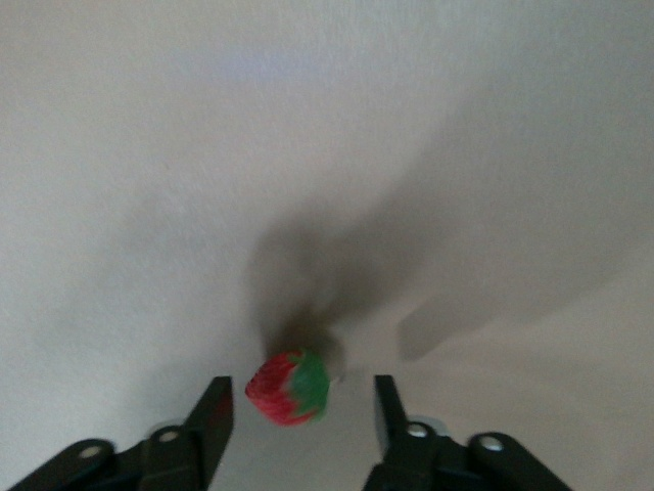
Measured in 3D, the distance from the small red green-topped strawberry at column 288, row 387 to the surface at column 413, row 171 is 3.7 in.
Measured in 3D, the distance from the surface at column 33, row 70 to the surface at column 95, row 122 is 1.0 in.
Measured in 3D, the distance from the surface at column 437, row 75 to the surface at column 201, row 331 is 5.5 in.
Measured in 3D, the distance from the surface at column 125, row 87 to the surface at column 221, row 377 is 4.5 in.
